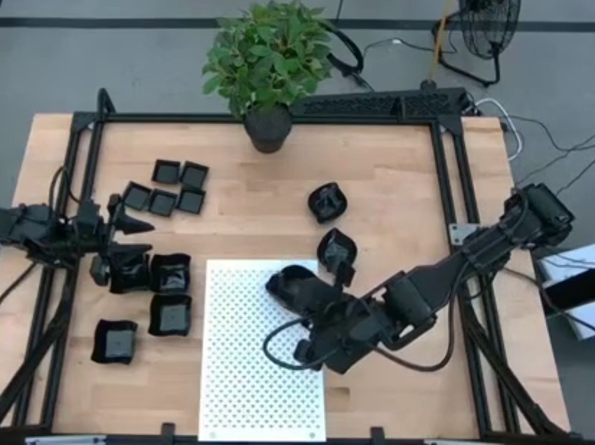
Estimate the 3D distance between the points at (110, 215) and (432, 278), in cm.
59.9
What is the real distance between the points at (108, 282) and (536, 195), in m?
0.718
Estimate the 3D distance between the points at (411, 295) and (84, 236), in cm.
55.9
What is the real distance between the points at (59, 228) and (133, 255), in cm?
13.8
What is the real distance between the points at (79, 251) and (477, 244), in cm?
66.9
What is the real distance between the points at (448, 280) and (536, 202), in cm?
19.4
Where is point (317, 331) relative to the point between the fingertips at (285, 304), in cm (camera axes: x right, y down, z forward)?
4.5, 2.2, -8.2
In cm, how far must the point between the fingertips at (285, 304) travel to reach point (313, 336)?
9.8
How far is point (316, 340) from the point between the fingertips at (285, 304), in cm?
10.4
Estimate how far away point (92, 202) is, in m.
0.827
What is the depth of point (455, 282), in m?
0.607
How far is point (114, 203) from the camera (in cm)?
88.3
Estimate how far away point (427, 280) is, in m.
0.609
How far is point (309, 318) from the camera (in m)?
0.657
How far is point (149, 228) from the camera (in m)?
0.881
